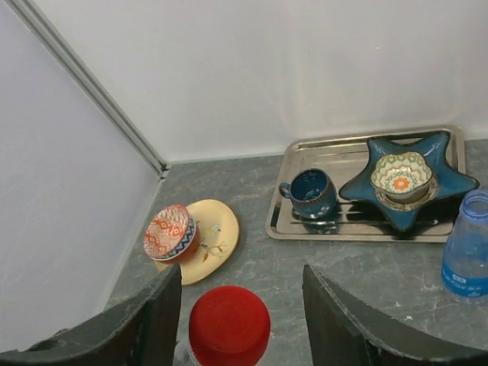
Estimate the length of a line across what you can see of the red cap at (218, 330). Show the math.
Physical size ≈ 2.9 cm
Endpoints: (189, 330), (269, 330)
Size in the image = 269 - 189 = 80 px
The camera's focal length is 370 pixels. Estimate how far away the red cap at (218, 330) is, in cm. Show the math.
Distance from the camera = focal length · physical size / size in the image = 370 · 2.9 / 80 = 13.4 cm
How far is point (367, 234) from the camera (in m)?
0.635
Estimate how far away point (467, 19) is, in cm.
53.4
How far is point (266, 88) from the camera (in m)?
0.734
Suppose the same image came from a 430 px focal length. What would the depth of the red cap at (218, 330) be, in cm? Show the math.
Distance from the camera = focal length · physical size / size in the image = 430 · 2.9 / 80 = 15.6 cm
